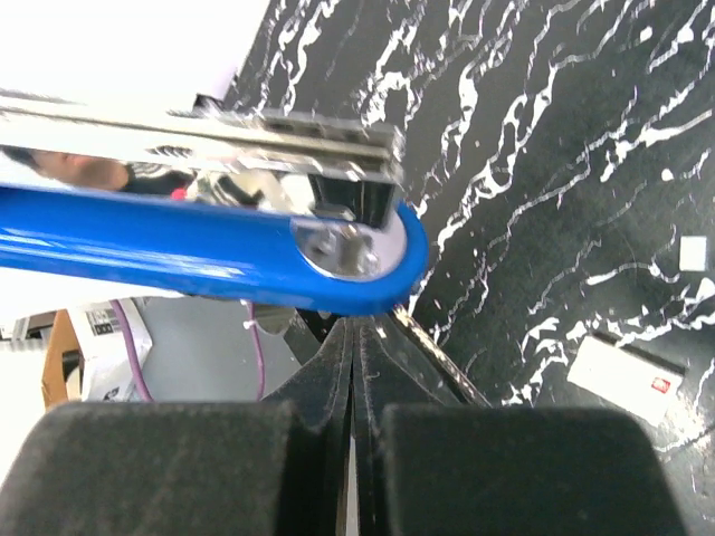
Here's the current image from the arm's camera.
Prompt: depth check: pixel 602,98 beyond pixel 483,276?
A. No
B. Yes
Response: A

Prompt: I want to know how far pixel 460,277 is from the camera.
A. 35.4 cm
B. 19.1 cm
Response: A

Prompt: Between pixel 57,261 and pixel 674,219, which is at greater depth?
A. pixel 57,261
B. pixel 674,219
Response: B

